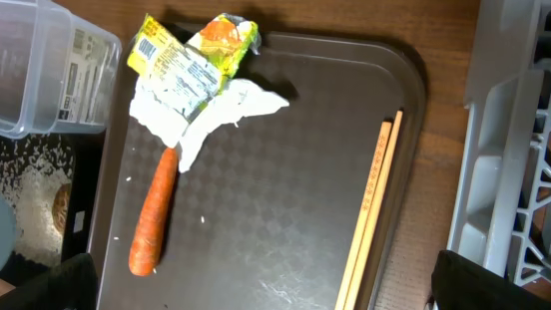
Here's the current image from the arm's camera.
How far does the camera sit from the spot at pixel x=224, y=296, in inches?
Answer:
Approximately 12.1 inches.
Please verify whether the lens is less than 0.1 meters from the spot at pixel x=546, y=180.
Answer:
No.
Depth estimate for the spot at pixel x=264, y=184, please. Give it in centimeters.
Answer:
Approximately 29.4 centimeters.
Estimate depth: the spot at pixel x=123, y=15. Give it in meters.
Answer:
Approximately 0.361 meters.
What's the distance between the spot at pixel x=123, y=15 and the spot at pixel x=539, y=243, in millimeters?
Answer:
Approximately 434 millimeters.
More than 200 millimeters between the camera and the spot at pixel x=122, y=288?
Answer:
Yes.
